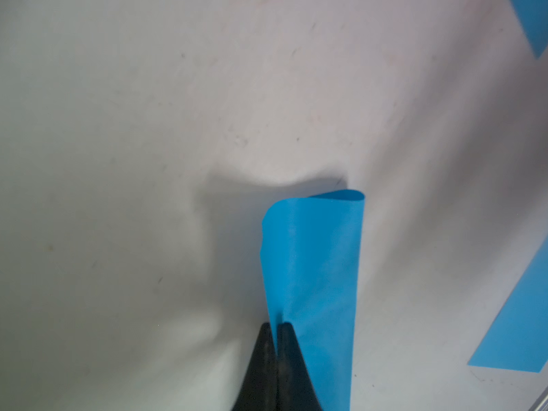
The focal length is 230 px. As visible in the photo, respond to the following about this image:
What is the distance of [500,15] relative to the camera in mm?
87

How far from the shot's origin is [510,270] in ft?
0.47

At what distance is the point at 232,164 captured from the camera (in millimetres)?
75

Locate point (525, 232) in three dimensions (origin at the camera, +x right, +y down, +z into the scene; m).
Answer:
(0.153, 0.015, 0.136)

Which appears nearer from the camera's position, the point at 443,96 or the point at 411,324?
the point at 443,96

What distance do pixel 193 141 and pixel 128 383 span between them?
0.297 ft

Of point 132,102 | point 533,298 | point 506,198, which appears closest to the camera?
point 132,102

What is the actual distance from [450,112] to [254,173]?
0.09 metres

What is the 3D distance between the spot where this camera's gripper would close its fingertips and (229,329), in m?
0.02

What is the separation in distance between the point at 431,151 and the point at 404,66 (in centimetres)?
3.6

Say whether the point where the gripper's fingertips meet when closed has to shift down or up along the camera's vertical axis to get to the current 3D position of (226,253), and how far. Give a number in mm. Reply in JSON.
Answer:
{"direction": "up", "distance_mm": 33}

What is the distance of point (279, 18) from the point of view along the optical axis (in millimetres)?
66

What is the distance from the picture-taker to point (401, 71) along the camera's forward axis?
82mm

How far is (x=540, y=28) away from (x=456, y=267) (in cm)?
10.9

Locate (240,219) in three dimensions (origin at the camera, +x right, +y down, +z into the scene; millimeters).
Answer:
(-12, 5, 82)

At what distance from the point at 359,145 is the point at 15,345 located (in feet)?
0.43

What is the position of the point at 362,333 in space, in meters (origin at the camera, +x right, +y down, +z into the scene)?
(0.047, 0.063, 0.120)

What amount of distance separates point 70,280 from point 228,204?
5.3cm

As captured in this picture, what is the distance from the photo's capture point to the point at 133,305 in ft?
0.27

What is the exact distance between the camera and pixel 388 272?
0.11 meters

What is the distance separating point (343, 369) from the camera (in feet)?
0.41

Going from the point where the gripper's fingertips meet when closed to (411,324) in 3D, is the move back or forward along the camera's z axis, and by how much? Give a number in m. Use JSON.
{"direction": "forward", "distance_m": 0.034}

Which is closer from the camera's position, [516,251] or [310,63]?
[310,63]

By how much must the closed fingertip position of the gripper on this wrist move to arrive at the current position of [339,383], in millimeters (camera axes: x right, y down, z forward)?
(34, 42, 31)

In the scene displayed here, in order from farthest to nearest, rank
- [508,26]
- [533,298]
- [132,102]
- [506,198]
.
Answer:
1. [533,298]
2. [506,198]
3. [508,26]
4. [132,102]

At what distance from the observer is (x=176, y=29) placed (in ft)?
0.20

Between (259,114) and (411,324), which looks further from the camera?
(411,324)
